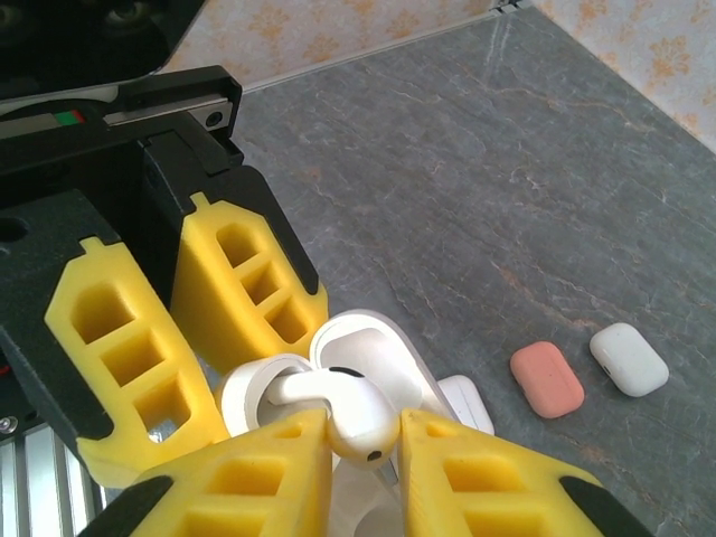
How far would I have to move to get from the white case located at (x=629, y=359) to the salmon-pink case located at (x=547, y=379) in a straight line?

about 0.073 m

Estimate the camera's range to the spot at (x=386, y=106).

about 0.555 m

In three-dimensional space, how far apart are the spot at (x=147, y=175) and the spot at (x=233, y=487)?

about 0.076 m

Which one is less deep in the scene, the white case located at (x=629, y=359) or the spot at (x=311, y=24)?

the white case located at (x=629, y=359)

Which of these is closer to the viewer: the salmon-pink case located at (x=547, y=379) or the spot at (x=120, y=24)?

the spot at (x=120, y=24)

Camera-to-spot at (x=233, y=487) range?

about 0.072 m

